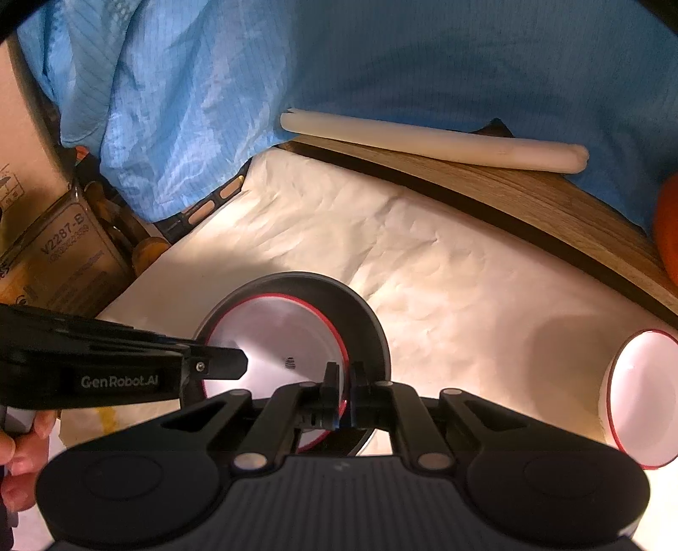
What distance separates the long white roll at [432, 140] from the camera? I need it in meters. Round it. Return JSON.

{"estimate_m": 0.18}

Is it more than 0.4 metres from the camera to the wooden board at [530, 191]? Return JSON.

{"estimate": false}

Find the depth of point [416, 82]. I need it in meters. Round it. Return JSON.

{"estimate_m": 0.20}

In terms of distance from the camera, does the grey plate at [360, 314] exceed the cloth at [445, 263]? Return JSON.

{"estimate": false}

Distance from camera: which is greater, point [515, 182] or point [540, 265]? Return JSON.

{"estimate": "point [540, 265]"}

